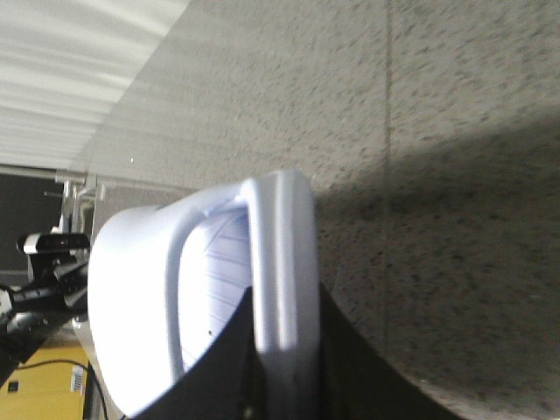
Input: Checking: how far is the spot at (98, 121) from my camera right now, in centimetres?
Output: 112.8 centimetres
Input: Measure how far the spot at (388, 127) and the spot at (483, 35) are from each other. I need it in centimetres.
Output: 6.3 centimetres
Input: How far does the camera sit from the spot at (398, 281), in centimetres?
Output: 21.8 centimetres
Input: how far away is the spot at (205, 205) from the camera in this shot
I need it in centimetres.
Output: 13.5 centimetres
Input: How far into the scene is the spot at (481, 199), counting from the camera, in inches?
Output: 7.2 inches
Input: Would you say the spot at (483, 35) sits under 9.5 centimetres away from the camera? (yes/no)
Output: No
